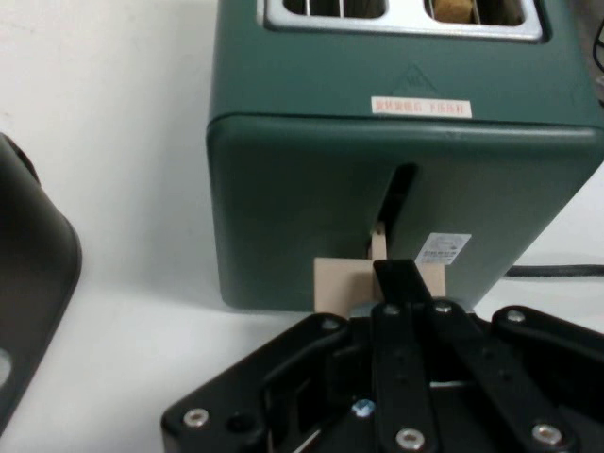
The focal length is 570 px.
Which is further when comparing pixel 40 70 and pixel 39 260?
pixel 40 70

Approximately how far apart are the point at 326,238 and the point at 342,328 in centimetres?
8.1

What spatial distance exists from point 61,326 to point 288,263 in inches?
5.16

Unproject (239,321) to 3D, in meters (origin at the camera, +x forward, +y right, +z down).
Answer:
(0.300, -0.033, 0.050)

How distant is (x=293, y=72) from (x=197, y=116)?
20.0 cm

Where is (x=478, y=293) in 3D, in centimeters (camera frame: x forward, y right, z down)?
(27.3, 8.4, 3.3)

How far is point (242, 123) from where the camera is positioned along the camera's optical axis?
0.166m

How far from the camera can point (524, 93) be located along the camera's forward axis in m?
0.177

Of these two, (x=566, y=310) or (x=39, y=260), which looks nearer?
(x=39, y=260)

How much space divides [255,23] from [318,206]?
63 mm

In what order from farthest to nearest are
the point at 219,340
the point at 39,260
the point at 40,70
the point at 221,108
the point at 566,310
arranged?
1. the point at 40,70
2. the point at 566,310
3. the point at 219,340
4. the point at 39,260
5. the point at 221,108

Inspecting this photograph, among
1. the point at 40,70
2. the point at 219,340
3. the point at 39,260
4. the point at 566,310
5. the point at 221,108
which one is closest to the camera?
the point at 221,108

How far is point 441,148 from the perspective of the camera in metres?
0.172

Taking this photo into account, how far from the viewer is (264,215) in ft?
0.670

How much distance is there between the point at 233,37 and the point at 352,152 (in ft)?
0.173

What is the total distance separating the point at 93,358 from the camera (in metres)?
0.286

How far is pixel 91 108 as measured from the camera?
36.0 cm

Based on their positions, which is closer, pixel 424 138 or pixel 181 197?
pixel 424 138

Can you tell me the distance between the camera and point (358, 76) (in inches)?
6.88

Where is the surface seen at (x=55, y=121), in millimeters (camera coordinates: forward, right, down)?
(354, -152, -64)

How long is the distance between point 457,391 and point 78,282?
0.785 feet

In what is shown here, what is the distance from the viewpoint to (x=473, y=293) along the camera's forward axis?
0.273m

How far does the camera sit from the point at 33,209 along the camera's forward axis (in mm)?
251
